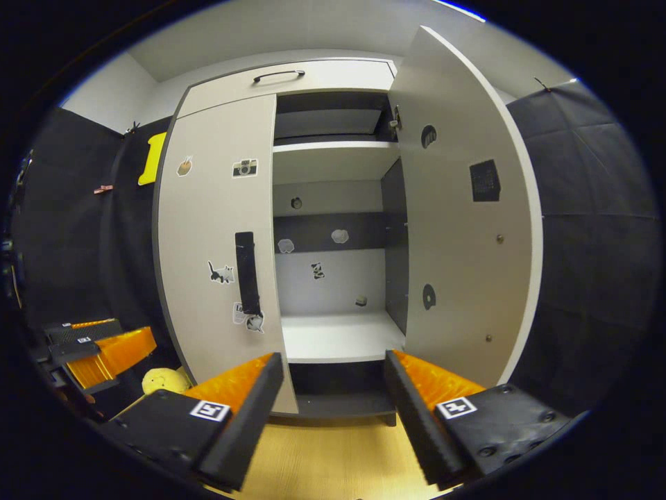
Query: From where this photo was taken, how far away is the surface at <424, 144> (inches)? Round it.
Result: 10 in
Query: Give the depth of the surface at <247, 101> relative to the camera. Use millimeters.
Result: 315 mm
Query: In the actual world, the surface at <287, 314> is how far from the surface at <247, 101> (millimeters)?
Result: 635 mm
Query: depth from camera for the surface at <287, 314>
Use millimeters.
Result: 629 mm
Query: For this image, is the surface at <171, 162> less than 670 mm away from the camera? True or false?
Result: true
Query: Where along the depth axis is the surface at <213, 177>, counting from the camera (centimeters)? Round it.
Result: 32 cm
